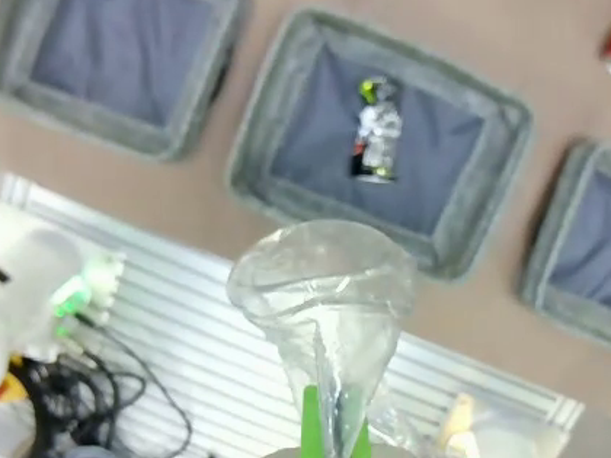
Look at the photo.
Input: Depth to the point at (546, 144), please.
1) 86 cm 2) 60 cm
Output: 2)
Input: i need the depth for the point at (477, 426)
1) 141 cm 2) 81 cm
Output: 2)
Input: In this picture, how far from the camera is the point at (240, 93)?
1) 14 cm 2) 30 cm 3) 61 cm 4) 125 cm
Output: 3)
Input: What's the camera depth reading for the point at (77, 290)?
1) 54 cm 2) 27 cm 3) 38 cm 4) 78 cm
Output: 4)
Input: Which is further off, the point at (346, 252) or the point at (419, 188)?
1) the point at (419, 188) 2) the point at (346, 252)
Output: 1)
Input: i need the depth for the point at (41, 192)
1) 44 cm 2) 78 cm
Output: 2)
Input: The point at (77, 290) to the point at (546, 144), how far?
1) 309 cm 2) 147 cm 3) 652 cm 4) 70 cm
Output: 4)
